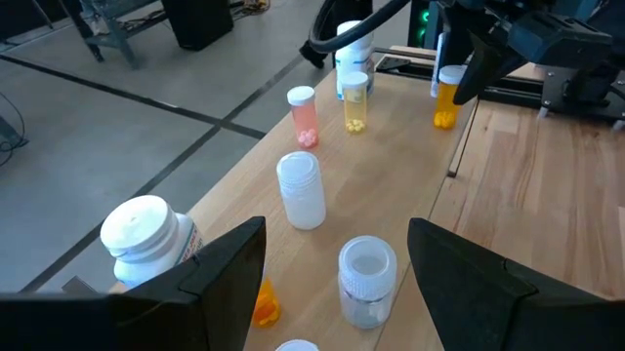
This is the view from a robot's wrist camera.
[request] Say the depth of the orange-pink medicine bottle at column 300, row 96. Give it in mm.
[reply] 305 millimeters.
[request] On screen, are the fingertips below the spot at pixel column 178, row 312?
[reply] No.
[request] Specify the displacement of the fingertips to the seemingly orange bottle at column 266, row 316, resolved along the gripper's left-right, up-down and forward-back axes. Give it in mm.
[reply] Left: 43 millimeters, down: 105 millimeters and forward: 71 millimeters.
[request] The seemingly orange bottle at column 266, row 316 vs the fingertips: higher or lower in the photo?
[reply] Lower.
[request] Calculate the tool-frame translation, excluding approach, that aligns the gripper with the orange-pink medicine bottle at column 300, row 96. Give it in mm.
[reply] Left: 25 millimeters and up: 26 millimeters.
